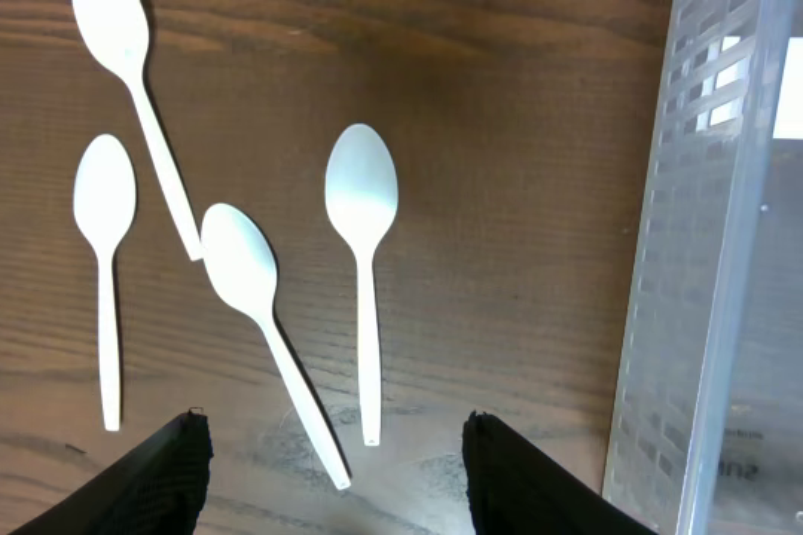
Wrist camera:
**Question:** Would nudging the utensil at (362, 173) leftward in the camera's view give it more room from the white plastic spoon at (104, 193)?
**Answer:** No

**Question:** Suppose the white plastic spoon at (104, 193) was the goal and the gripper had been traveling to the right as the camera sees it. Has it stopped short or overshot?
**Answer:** Overshot

